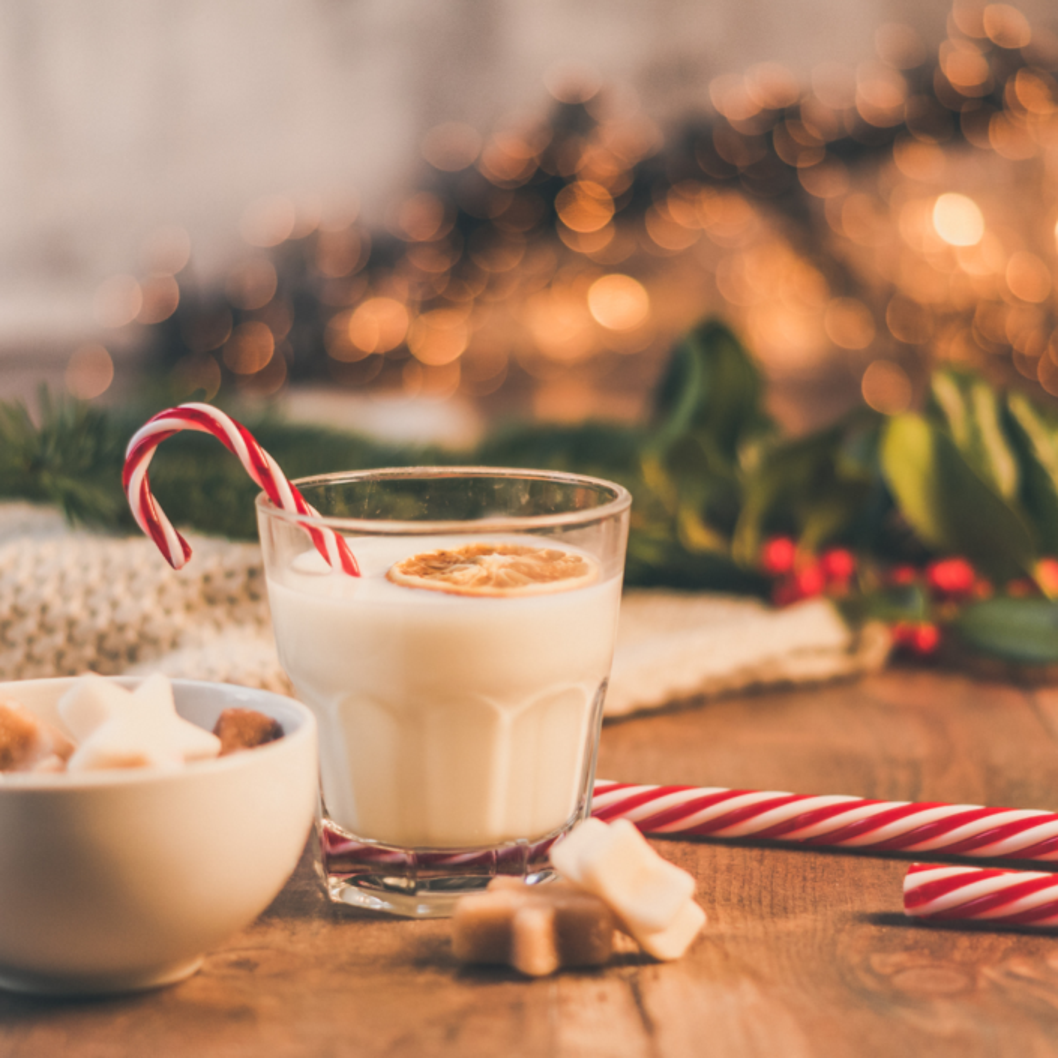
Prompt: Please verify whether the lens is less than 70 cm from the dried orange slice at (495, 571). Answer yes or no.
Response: yes

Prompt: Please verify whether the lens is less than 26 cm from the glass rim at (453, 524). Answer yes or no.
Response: no

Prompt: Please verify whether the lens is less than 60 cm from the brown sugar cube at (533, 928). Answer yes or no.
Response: yes

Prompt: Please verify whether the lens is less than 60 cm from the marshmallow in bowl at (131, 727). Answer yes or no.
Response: yes

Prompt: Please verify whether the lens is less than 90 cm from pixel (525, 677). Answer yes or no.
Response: yes

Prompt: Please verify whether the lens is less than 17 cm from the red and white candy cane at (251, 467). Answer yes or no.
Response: no

